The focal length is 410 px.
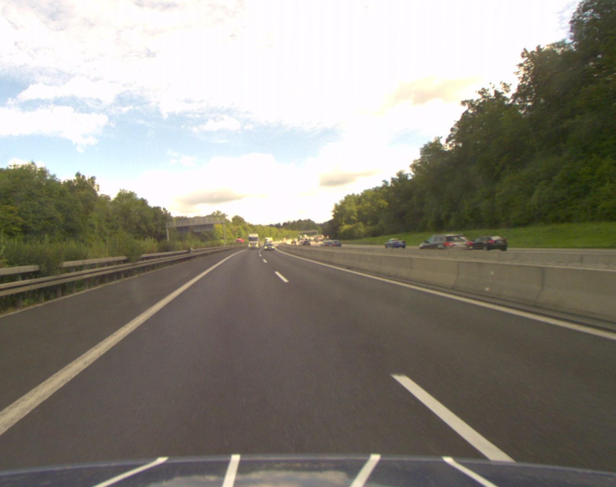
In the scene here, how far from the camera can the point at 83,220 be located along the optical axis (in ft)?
195

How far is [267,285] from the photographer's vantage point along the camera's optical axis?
16.1 m

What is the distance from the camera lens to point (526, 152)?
3204 inches

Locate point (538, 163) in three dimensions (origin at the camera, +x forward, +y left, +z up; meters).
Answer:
(74.42, -35.56, 12.75)

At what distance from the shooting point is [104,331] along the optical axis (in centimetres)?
778

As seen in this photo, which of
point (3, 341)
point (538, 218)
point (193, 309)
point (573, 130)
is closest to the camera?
point (3, 341)

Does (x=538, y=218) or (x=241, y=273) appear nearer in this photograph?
(x=241, y=273)

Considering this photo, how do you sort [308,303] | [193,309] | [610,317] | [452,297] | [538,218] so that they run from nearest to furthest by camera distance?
[610,317] < [193,309] < [308,303] < [452,297] < [538,218]

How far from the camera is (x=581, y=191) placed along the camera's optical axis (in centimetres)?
6143

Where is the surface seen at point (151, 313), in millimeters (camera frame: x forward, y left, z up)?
(9664, 3948, -1747)

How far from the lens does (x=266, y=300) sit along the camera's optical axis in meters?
11.9

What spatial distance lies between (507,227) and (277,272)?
53.0m

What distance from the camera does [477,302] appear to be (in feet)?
37.5

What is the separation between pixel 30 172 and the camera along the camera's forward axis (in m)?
50.9

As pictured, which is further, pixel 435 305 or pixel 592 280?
pixel 435 305

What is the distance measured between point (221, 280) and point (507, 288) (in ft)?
37.2

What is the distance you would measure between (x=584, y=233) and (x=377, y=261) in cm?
3738

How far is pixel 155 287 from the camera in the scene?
15901 mm

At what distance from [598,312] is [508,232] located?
189 ft

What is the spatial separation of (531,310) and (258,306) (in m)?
6.14

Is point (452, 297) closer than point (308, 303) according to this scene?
No

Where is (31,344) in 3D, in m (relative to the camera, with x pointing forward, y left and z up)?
(6.65, 5.03, -1.82)

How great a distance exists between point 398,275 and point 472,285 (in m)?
5.33
